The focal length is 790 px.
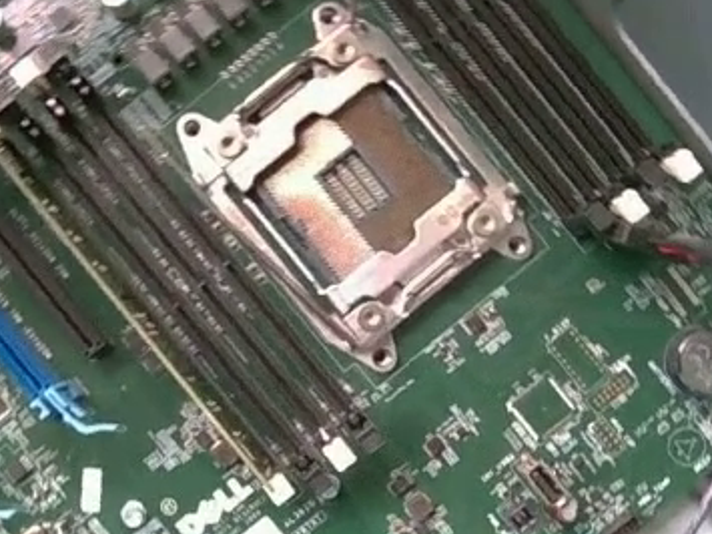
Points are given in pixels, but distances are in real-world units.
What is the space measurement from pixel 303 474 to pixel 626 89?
0.530 ft

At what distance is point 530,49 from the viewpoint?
0.263m

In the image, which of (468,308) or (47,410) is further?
(468,308)

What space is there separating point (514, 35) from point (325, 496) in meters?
0.159

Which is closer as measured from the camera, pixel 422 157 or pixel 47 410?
pixel 47 410

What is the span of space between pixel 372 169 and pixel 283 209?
1.22 inches

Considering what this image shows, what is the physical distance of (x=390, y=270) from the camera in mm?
252

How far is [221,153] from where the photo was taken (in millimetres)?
251

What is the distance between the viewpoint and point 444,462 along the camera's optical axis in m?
0.253

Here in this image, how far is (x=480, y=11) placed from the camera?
263 millimetres

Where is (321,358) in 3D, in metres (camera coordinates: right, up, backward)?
(-0.011, -0.030, -0.253)

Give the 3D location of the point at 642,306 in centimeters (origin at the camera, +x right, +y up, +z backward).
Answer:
(9.3, -1.3, -26.2)

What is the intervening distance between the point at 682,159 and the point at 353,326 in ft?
0.367

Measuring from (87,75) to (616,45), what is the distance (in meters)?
0.170

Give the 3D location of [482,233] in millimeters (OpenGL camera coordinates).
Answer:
(39, 10, -254)

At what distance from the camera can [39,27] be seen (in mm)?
258

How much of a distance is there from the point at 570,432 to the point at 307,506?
3.49 inches

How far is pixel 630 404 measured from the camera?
0.849ft

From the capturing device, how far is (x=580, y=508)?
0.255 metres

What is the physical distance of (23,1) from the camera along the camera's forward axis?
259mm

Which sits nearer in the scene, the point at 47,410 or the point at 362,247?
the point at 47,410
